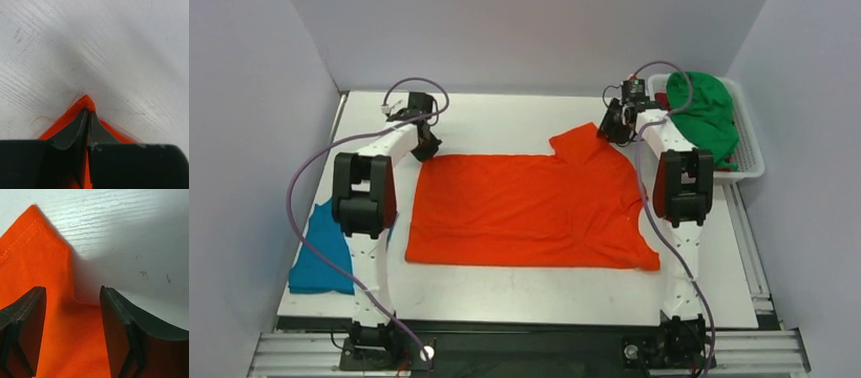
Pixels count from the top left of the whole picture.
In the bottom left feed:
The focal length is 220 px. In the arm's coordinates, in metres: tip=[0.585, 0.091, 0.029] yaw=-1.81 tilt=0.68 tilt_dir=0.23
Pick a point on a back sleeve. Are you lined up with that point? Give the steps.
Back sleeve: at (17, 265)
Where the gripper would land, going straight down: (77, 280)
Offset right in the picture ≈ -0.052 m
Offset up in the picture ≈ 0.007 m
Picture right, in the arm's axes = (cos(yaw), sin(yaw)) = (cos(-1.81), sin(-1.81)) = (-0.237, -0.972)
Picture up, in the arm's axes = (-sin(yaw), cos(yaw)) = (0.972, -0.237)
Move = offset right × picture right + offset up × picture up = -0.052 × (-0.237, -0.972) + 0.007 × (0.972, -0.237) = (0.019, 0.049) m
New position = tip + move = (0.585, 0.091) + (0.019, 0.049) = (0.604, 0.140) m
Length of the move = √(0.019² + 0.049²) = 0.053 m
Lined up (within 0.02 m)? 0.053 ≥ 0.02, so no
